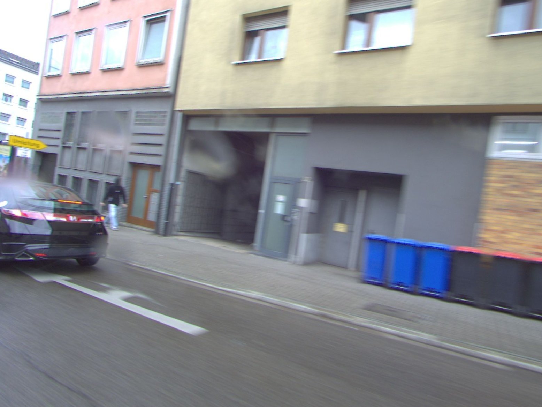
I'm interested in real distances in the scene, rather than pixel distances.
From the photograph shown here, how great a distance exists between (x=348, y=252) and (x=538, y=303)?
4422 millimetres

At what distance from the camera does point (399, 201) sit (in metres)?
8.47

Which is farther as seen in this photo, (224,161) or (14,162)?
(14,162)

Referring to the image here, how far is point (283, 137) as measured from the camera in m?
9.87

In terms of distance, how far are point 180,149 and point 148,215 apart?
2854mm

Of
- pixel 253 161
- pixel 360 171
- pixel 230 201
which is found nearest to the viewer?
pixel 360 171

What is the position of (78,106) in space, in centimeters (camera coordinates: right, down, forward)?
(-846, -407, 1562)

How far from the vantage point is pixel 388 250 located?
23.8 ft

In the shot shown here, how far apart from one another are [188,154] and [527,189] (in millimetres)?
9768

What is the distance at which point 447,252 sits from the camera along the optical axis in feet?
21.5

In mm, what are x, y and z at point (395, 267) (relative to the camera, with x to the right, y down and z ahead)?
(2607, 1282, 7044)

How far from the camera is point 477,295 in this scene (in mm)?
6216

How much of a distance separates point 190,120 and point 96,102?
5.67 meters

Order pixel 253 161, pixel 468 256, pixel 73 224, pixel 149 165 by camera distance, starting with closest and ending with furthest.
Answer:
pixel 73 224 < pixel 468 256 < pixel 149 165 < pixel 253 161

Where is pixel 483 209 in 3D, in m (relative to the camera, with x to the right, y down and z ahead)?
(4.30, 0.11, 6.79)

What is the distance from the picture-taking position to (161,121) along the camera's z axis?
41.1 ft

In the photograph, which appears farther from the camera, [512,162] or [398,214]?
[398,214]

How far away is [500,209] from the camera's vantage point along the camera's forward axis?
21.8 ft

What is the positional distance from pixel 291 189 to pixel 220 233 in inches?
210

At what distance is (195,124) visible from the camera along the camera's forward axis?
11.8m

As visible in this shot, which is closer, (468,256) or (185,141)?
(468,256)

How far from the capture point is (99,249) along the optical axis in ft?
19.3

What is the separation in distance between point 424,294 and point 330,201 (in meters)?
3.73
